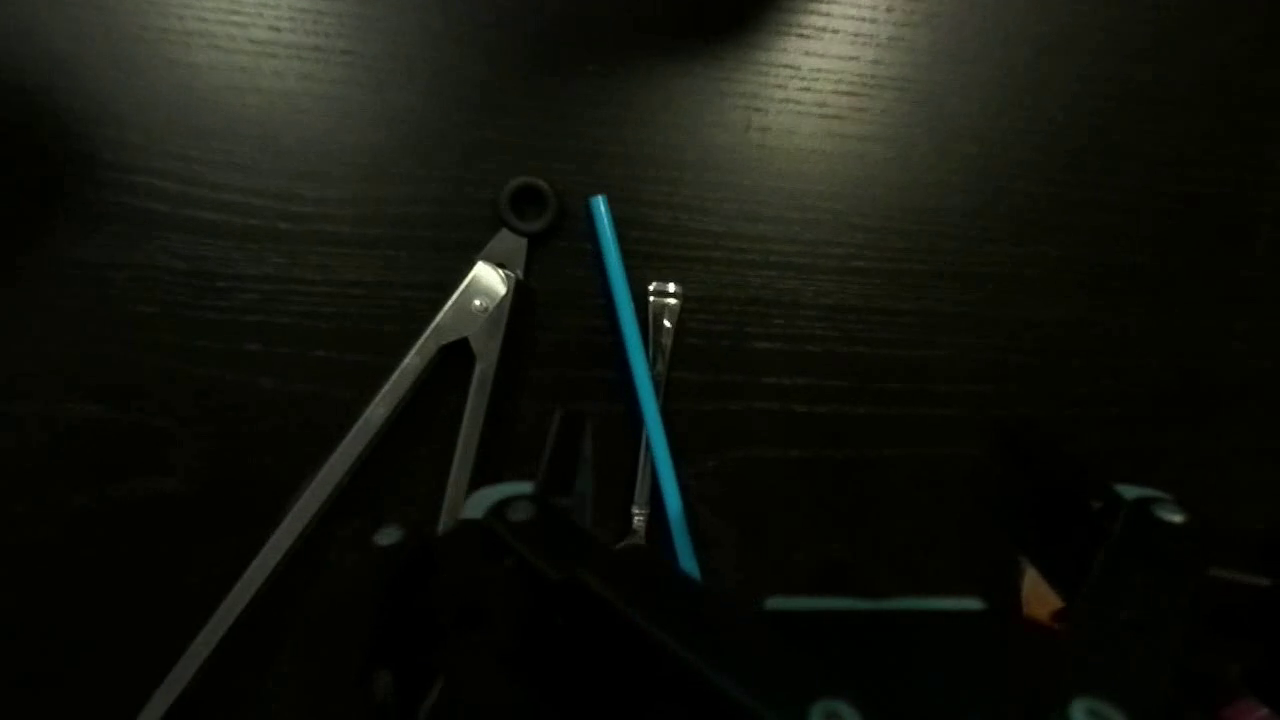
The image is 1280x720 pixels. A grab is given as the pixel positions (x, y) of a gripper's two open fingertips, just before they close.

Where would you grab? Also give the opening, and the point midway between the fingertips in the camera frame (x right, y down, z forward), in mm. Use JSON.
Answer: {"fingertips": [[601, 405], [696, 395]], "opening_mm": 38, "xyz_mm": [2, 15, 291]}

